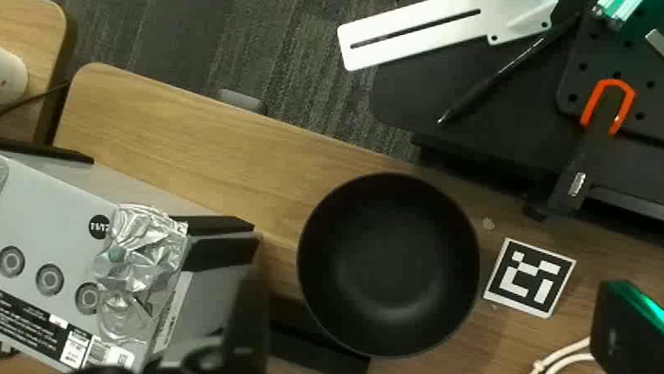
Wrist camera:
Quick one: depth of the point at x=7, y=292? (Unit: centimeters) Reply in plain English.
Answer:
The distance between the camera and the point at x=7, y=292 comes out to 47.7cm.
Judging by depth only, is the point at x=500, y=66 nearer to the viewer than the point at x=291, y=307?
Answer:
Yes
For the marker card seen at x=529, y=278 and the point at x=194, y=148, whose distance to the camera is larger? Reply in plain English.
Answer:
Of the pair the marker card seen at x=529, y=278 and the point at x=194, y=148, the one farther out is the point at x=194, y=148.
